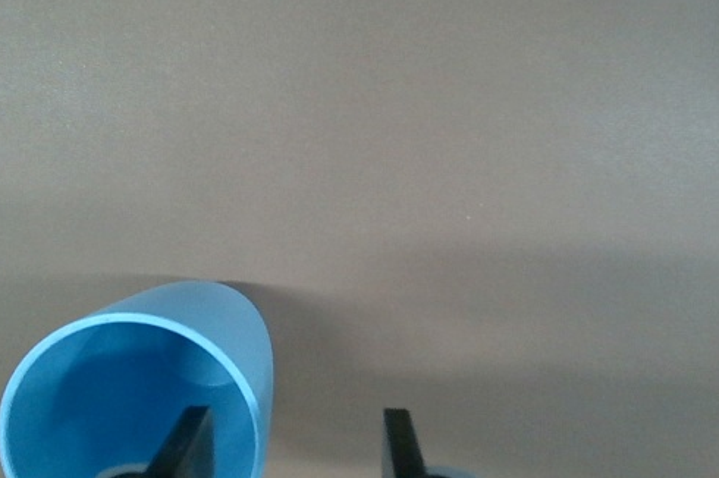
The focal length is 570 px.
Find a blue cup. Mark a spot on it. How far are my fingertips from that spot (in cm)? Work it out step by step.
Where the fingertips would meet: at (300, 440), depth ≈ 16.4 cm
Blue cup: at (94, 399), depth ≈ 21.7 cm
Forward = object depth − fingertip depth = 21.7 − 16.4 = 5.3 cm
Right of the fingertips ≈ -8.3 cm
Down from the fingertips ≈ 0.4 cm
Total distance = √(forward² + right² + down²) = √(5.3² + (-8.3)² + 0.4²) = 9.9 cm
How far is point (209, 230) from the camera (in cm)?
26.4
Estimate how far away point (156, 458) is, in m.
0.129
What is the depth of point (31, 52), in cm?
25.4
